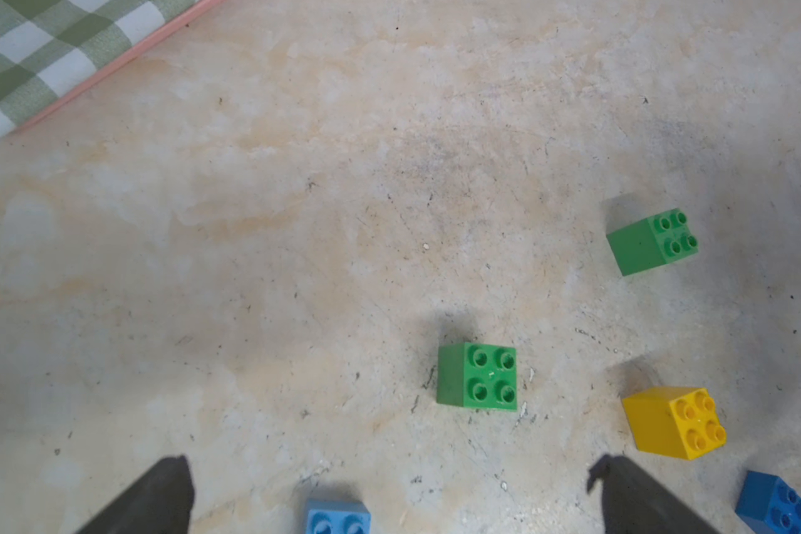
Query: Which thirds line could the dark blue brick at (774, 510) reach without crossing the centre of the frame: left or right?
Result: Right
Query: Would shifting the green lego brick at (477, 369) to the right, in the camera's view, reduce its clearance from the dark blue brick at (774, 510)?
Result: Yes
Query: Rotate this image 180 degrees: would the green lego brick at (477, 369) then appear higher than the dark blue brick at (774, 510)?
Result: No
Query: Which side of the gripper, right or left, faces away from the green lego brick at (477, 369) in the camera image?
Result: Left
